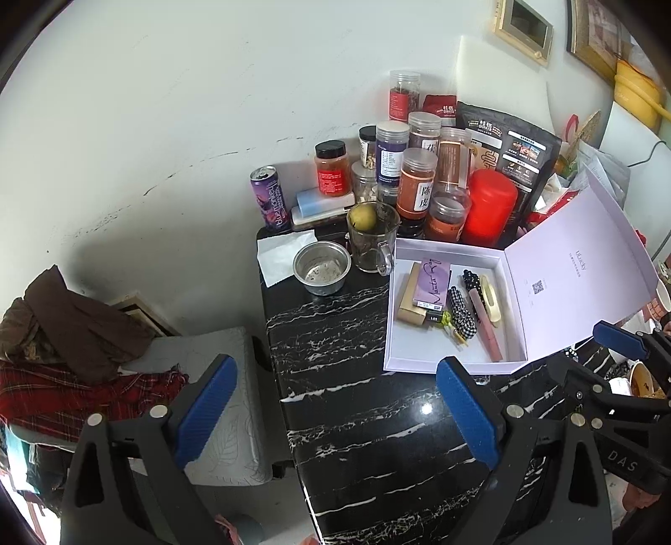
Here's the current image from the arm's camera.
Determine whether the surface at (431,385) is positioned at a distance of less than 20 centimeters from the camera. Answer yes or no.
no
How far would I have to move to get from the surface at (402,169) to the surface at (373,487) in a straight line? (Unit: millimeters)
roughly 483 millimeters
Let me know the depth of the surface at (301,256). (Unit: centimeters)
roughly 45.0 centimeters
